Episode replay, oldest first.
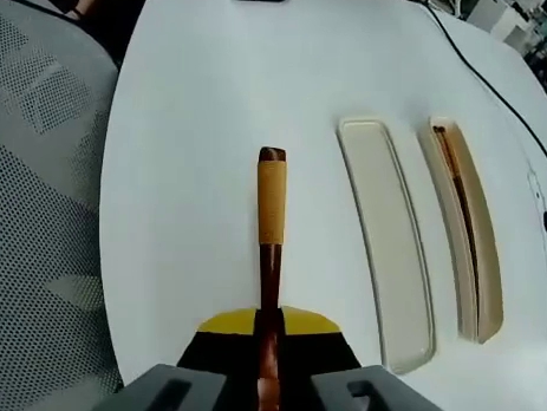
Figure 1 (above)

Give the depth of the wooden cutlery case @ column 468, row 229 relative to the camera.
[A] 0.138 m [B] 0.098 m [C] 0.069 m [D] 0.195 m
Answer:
D
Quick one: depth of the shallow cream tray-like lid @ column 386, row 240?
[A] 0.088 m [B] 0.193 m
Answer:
B
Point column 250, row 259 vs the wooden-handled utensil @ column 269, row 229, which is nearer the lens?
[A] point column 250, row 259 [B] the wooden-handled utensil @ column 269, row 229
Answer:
B
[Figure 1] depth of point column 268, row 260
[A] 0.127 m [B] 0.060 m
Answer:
A
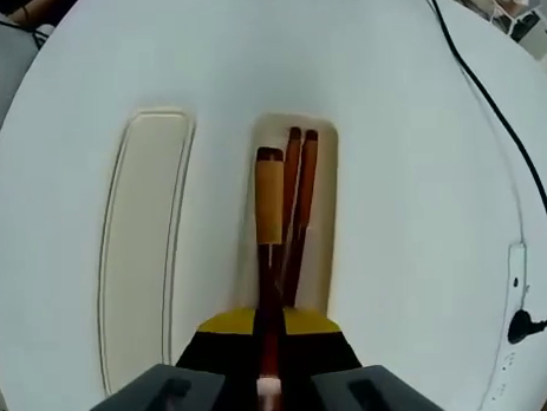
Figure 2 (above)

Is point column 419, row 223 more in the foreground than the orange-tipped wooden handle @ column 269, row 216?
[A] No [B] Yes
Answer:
A
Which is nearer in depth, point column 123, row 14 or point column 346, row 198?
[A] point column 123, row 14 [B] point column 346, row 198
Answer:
B
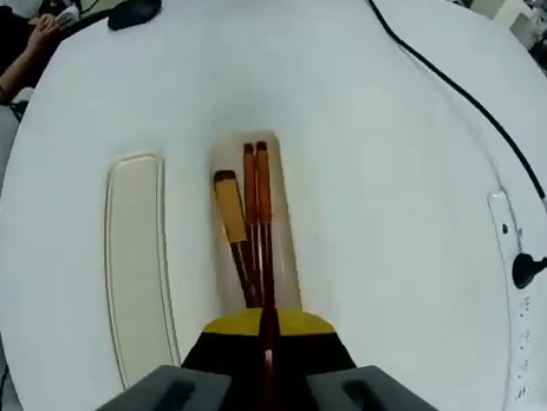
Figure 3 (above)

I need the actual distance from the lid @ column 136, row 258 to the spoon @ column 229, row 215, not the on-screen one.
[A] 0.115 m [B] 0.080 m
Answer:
B
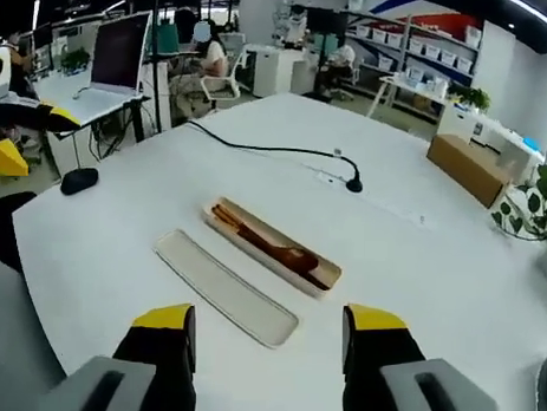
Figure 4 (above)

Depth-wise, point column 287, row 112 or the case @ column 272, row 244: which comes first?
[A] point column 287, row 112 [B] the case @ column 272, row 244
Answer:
B
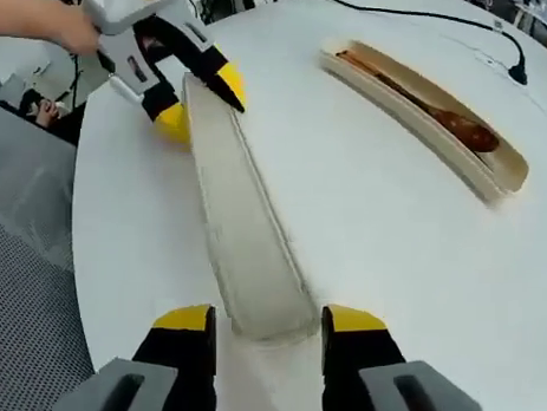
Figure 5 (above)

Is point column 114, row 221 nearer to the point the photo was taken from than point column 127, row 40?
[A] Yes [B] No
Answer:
B
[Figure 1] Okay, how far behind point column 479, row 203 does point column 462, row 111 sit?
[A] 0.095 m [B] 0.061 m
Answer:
B
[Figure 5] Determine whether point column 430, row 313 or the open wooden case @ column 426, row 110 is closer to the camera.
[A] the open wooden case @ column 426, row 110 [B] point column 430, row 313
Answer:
B
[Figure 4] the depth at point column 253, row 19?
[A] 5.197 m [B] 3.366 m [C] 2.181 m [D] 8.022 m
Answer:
A
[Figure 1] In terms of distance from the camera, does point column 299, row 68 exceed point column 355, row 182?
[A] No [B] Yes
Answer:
B
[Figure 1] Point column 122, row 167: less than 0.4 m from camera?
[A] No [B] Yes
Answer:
B
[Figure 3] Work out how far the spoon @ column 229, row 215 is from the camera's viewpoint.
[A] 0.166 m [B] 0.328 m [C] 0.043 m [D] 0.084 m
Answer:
A
